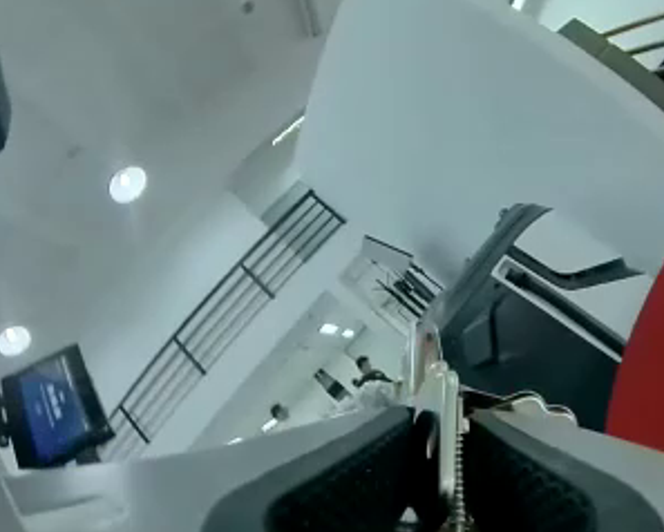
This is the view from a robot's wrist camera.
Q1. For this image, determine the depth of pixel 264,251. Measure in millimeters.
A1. 5444 millimeters

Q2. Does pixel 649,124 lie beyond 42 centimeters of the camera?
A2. yes

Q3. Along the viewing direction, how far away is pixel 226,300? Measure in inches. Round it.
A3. 213 inches

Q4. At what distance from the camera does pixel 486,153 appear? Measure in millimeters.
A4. 1296 millimeters

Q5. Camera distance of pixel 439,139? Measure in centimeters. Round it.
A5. 149 centimeters

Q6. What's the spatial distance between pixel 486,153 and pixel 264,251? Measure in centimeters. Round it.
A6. 449 centimeters

